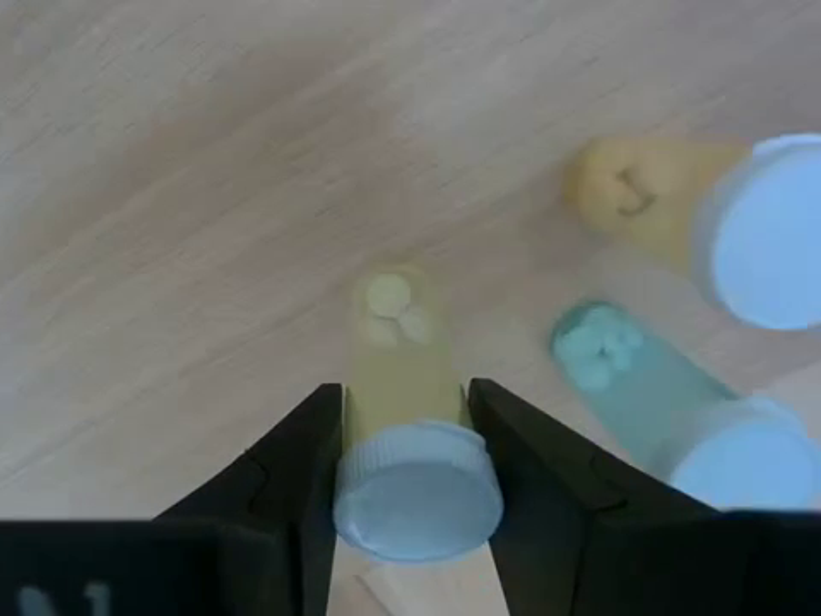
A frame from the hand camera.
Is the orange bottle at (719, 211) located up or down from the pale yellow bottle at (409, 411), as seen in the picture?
Up.
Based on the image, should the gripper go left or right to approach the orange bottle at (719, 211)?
Right.
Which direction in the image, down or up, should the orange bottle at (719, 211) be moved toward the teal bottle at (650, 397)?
Down.
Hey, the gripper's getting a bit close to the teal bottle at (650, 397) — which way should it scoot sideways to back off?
Left.
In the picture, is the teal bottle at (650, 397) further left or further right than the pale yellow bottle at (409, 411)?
Right.
